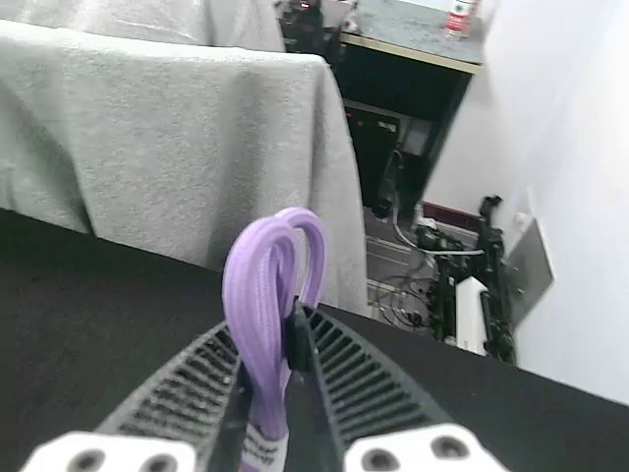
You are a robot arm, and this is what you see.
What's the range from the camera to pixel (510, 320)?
Maybe 126.3 cm.
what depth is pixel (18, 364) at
Approximately 42.8 cm.
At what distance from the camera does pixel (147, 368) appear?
I'd estimate 43.9 cm.
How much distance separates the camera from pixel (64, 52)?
It's roughly 46.0 cm from the lens.
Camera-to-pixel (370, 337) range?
The depth is 49.6 cm.
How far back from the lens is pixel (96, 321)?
47.5 cm.
